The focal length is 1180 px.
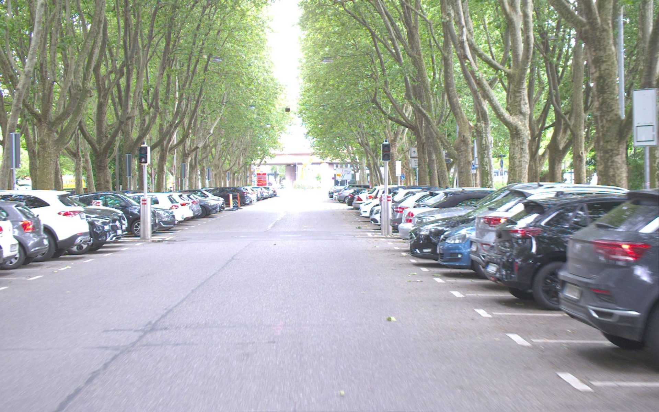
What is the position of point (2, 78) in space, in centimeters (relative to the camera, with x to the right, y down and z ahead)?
(-2090, -790, 7559)

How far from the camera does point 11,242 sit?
71.3 feet

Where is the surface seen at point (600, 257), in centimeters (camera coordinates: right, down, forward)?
(227, 46, 978)

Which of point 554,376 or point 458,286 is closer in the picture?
point 554,376

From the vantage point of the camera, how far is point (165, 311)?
14528 millimetres

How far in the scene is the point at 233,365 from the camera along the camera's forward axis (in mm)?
9930

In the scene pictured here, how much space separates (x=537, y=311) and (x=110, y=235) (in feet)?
55.2

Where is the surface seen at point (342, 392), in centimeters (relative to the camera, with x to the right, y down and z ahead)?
(11, 141, 873)

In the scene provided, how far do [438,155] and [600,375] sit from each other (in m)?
67.9

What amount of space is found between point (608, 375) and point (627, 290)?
72cm

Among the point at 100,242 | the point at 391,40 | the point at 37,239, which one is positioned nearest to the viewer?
the point at 37,239

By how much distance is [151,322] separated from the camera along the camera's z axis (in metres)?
13.2

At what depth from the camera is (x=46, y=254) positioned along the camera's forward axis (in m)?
24.7

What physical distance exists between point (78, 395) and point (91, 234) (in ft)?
62.1

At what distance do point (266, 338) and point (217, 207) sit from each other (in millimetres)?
49995

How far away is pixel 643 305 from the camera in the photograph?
935 centimetres

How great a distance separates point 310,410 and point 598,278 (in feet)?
10.2

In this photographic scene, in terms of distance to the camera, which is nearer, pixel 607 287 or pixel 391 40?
pixel 607 287

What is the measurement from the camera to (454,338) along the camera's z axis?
1173 centimetres

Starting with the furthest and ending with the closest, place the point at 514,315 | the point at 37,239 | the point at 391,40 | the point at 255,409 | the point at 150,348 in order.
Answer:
the point at 391,40 > the point at 37,239 > the point at 514,315 > the point at 150,348 > the point at 255,409

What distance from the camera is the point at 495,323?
1312 cm

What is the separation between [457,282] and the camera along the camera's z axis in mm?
18550

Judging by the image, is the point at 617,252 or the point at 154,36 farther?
the point at 154,36
